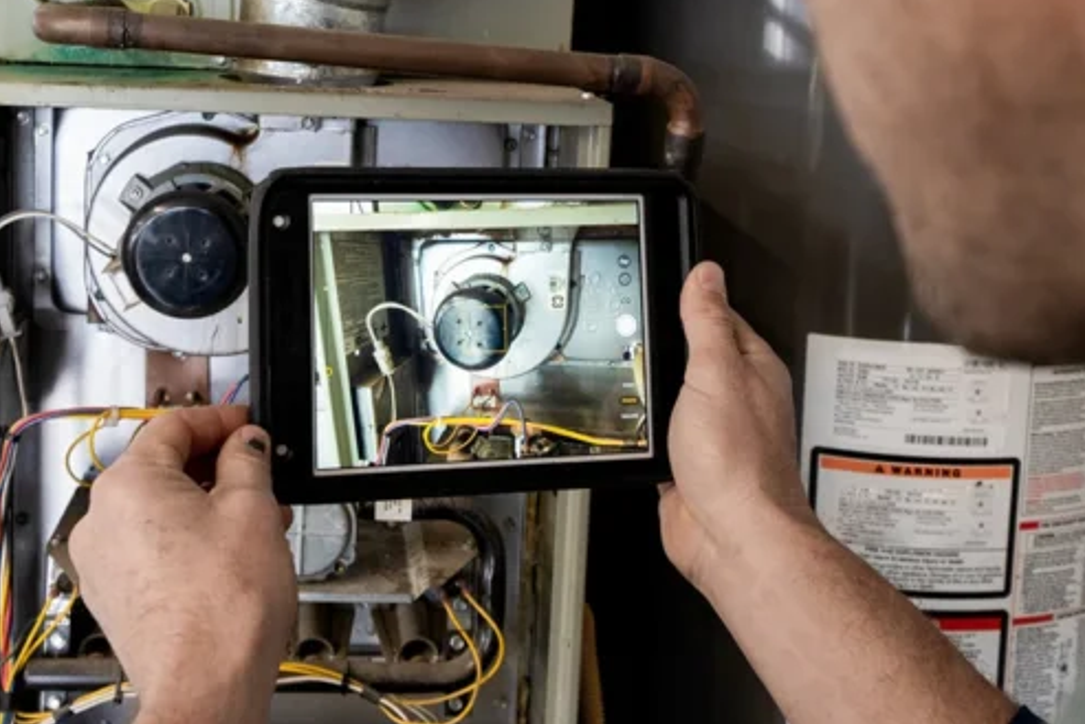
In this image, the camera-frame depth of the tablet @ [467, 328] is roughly 32 inches.
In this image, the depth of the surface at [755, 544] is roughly 30 inches.
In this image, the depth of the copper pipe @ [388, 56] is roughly 33 inches.
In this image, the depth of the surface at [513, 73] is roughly 34 inches.
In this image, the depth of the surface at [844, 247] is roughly 33 inches.
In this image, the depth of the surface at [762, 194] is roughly 35 inches.
